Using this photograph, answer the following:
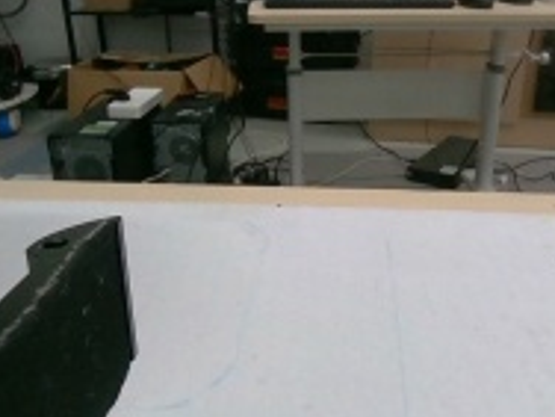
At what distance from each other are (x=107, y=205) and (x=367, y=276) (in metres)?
0.197

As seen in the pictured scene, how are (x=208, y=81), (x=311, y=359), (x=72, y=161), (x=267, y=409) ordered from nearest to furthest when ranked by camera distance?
1. (x=267, y=409)
2. (x=311, y=359)
3. (x=72, y=161)
4. (x=208, y=81)

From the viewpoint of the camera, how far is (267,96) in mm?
3008

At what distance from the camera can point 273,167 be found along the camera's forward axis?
2.354 metres

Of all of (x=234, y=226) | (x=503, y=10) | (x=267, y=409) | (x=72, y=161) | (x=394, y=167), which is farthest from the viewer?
(x=394, y=167)

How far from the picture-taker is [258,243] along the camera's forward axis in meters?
0.384

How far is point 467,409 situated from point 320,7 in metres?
1.368

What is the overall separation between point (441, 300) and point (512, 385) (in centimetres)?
6.9

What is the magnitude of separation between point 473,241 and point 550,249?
44mm

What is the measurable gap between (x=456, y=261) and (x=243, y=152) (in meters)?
2.302

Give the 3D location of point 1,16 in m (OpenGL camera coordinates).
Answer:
(-1.403, 0.979, -3.392)

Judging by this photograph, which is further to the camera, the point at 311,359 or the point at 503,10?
the point at 503,10

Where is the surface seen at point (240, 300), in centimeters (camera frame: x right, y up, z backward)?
(-1.8, -4.6, -32.6)

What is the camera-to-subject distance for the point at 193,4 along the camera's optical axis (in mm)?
3118

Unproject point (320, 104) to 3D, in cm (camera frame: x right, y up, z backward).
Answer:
(13.1, 31.0, -193.8)

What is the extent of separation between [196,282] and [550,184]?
2150 millimetres

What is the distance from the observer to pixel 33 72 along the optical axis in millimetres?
3316

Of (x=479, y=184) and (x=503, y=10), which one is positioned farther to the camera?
(x=479, y=184)

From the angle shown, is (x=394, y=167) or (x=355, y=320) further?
(x=394, y=167)

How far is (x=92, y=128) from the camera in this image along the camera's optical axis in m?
1.652

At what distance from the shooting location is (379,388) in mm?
260

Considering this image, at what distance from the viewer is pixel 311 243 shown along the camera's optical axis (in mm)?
382

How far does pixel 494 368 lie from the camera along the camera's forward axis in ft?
0.880
